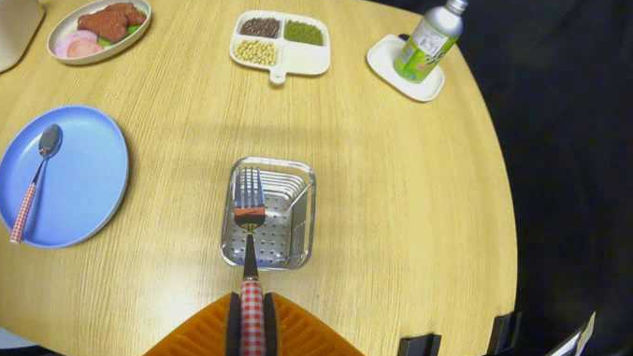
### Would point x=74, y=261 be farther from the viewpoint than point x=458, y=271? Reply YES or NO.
NO

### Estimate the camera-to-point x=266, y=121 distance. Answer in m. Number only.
0.384

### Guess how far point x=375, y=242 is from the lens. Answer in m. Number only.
0.354

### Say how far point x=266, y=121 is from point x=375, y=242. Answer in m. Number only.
0.218

